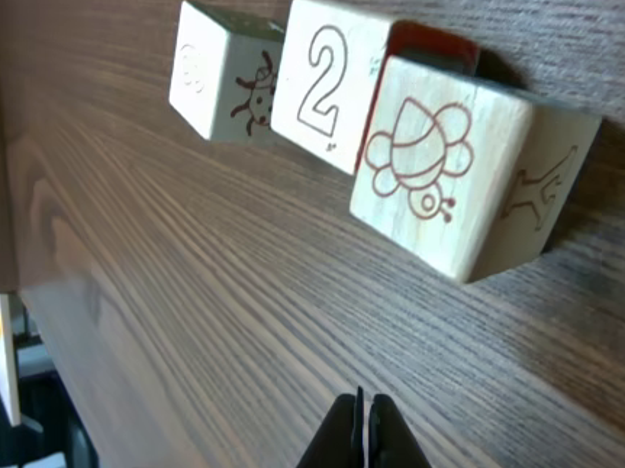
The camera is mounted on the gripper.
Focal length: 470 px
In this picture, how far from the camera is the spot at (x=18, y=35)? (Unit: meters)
0.450 meters.
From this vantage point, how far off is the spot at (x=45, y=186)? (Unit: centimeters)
44.4 centimeters.
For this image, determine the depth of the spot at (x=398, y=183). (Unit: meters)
0.082 meters.
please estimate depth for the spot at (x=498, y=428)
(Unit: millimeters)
105 millimeters.
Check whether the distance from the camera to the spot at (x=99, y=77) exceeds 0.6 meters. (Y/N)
N.
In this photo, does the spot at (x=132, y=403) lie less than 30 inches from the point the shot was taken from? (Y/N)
Y.
